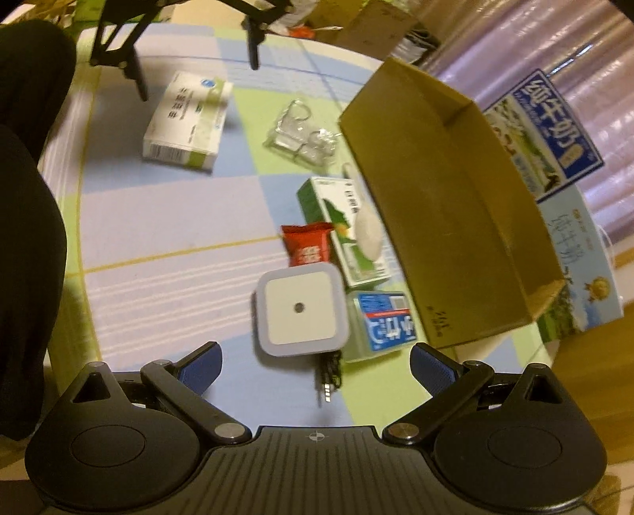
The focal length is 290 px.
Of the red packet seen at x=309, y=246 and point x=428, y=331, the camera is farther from point x=428, y=331.
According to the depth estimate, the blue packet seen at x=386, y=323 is 233 millimetres from the camera.
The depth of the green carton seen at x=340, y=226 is 253 millimetres.
